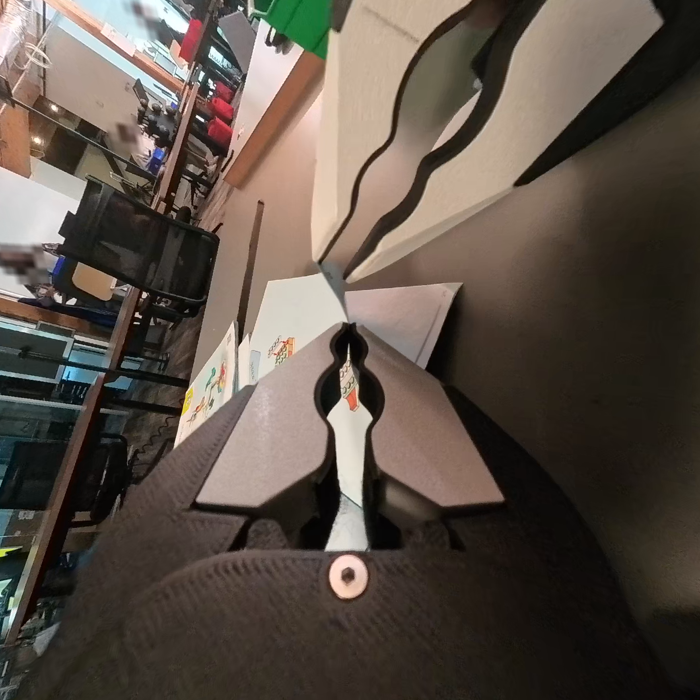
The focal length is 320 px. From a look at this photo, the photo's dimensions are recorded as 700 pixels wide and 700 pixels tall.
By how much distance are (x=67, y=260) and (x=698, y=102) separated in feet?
8.737

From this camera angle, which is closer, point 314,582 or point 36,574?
point 314,582

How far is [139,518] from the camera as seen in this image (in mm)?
61

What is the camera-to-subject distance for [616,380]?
0.331ft

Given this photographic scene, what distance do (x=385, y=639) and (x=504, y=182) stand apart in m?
0.112

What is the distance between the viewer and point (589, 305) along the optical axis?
113mm

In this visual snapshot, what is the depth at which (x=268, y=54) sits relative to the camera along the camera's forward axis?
583 mm

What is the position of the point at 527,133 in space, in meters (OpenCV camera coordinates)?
(0.049, -0.059, 0.089)

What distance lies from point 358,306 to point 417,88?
0.168 metres

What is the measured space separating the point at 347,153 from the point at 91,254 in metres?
1.942

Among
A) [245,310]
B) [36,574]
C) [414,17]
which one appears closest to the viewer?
[414,17]

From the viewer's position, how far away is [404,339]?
166 mm

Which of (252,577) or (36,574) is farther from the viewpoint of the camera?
(36,574)

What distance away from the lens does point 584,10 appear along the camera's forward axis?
0.244 feet

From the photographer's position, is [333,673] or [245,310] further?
[245,310]

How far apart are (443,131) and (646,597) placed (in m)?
0.231

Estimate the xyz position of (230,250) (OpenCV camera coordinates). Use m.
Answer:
(-0.186, -0.153, 0.504)

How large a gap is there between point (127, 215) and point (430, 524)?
2.135 m

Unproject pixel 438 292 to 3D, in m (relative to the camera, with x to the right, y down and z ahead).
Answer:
(0.045, -0.029, 0.163)

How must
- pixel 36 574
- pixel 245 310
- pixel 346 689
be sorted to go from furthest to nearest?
pixel 36 574 > pixel 245 310 > pixel 346 689

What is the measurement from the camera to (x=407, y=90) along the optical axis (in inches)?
9.55

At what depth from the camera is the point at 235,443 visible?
0.077 meters

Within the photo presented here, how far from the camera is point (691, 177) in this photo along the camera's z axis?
10.2 cm
